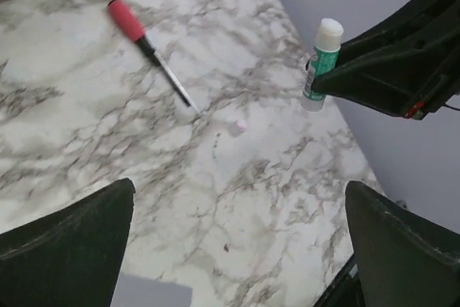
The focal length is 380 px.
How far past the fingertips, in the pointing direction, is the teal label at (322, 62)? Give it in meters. ~0.14 m
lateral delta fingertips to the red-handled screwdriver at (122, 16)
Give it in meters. 0.16 m left
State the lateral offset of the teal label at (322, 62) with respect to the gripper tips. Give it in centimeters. 6 cm right
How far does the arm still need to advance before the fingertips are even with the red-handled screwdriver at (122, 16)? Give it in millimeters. ~346 mm
